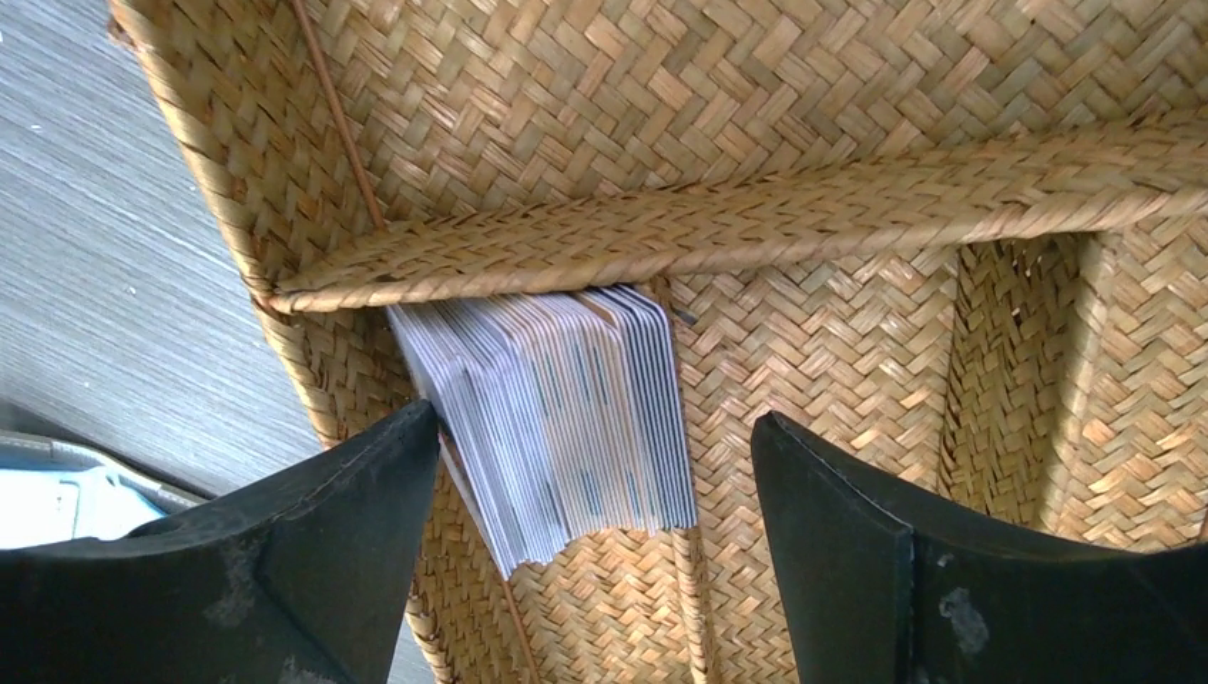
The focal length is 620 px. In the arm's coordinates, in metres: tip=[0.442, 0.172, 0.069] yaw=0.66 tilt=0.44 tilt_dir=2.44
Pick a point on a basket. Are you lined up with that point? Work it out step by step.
Basket: at (891, 181)
Spot straight below the gripper: (594, 414)
Error right in the image ≈ 0.066 m
Error up in the image ≈ 0.053 m
Image right, in the arm's axes = (cos(yaw), sin(yaw)) = (cos(0.66), sin(0.66)) = (0.790, 0.613)
Image up, in the arm's axes = (-sin(yaw), cos(yaw)) = (-0.613, 0.790)
Move = error right * image right + error up * image up = 0.066 * (0.790, 0.613) + 0.053 * (-0.613, 0.790) = (0.020, 0.082) m
Target = tip + move = (0.442, 0.172) + (0.020, 0.082) = (0.462, 0.254) m
Distance to move = sqrt(0.020^2 + 0.082^2) = 0.084 m
Lined up (within 0.02 m)? 0.084 >= 0.02, so no
